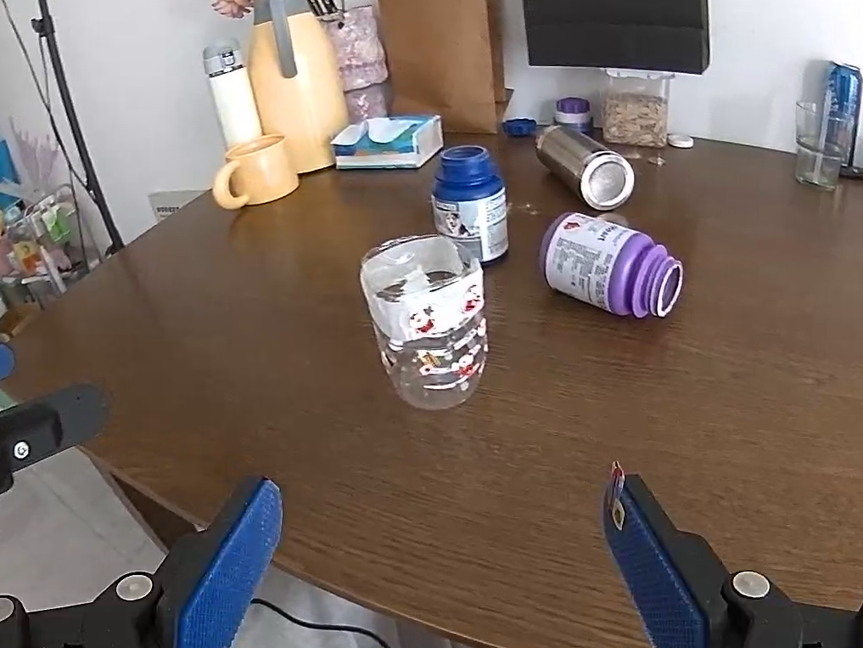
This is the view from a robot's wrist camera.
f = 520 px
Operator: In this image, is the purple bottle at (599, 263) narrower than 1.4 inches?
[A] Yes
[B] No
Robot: [B] No
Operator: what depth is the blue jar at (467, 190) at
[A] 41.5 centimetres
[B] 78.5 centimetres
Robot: [A] 41.5 centimetres
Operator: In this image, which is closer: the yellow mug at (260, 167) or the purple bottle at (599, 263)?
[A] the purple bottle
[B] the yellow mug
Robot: [A] the purple bottle
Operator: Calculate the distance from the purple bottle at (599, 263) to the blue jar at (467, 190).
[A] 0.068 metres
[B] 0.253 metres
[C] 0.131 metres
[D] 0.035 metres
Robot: [C] 0.131 metres
